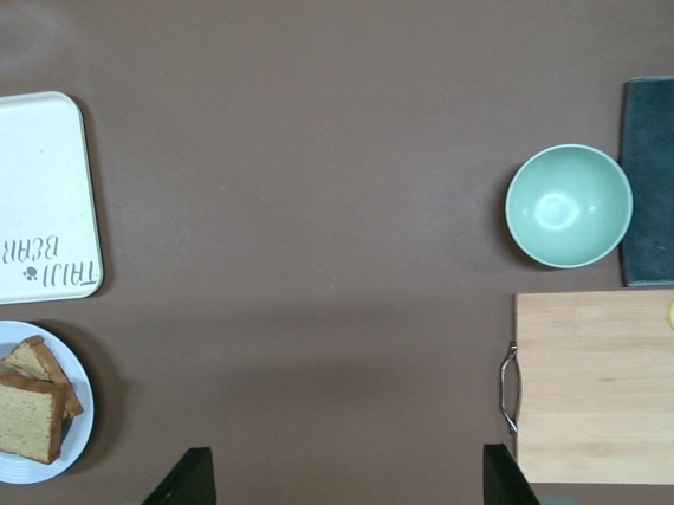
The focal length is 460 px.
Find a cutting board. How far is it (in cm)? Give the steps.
Position in the image: (622, 395)
Edge pixels: (635, 290), (635, 483)
Span in the image = 483 - 290 = 193 px
Actual span ≈ 23.3 cm
Distance from the camera = focal length · actual span / span in the image = 460 · 23.3 / 193 = 55.5 cm
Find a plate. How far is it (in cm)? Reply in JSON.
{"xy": [18, 470], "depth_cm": 60.3}
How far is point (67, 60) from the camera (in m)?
0.582
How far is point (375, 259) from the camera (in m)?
0.569
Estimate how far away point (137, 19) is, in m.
0.570
